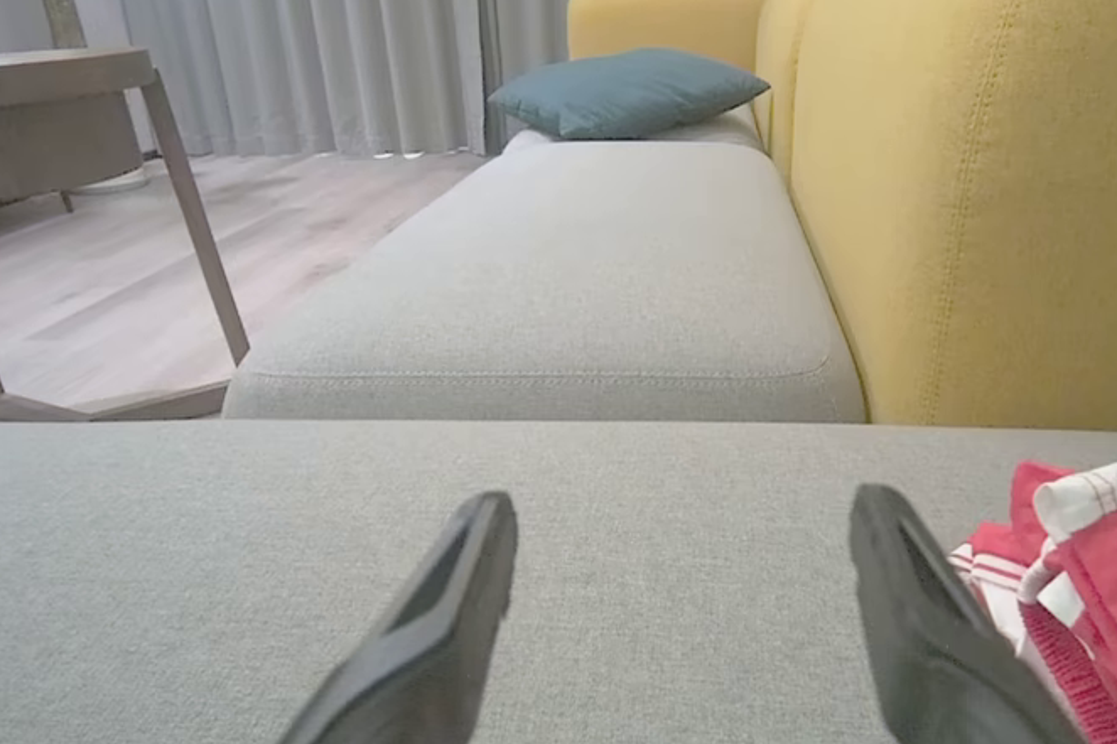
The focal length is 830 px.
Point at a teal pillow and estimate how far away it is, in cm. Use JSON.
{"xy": [621, 97], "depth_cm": 167.4}
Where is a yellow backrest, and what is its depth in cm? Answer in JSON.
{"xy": [1100, 75], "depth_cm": 50.5}
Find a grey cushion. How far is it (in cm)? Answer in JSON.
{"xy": [598, 291], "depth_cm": 77.1}
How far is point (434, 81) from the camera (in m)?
3.610
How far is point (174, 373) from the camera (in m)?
1.552
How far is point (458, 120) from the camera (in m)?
3.688
